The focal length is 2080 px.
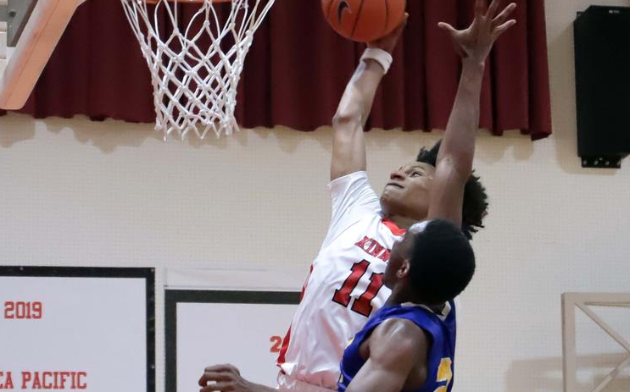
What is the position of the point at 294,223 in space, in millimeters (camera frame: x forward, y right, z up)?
(12285, -120, -165)

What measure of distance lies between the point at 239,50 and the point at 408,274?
3378 mm

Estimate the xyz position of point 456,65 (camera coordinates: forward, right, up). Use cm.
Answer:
(1265, 86, 79)

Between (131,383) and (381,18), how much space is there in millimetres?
4397

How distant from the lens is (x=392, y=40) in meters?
8.27

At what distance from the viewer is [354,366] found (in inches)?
217

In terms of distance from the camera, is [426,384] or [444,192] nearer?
[426,384]

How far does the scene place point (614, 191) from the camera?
13.0 m

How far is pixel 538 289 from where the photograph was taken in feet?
41.6

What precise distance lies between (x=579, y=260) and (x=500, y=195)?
643 millimetres

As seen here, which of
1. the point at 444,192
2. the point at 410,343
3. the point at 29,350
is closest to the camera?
the point at 410,343

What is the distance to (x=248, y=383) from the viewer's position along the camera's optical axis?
4.84m

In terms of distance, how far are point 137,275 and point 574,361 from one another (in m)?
2.52

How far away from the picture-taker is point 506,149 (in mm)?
12880

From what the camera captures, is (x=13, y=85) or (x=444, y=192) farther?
(x=13, y=85)

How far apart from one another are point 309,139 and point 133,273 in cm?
141

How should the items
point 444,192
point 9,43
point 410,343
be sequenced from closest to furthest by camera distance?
1. point 410,343
2. point 444,192
3. point 9,43

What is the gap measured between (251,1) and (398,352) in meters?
6.51

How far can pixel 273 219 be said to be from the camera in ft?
40.2

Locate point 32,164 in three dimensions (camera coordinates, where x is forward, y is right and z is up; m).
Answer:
(11.76, -1.59, 0.18)

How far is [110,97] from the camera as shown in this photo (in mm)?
11644

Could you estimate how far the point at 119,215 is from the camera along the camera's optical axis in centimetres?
1188

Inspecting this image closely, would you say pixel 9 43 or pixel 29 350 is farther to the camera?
pixel 29 350
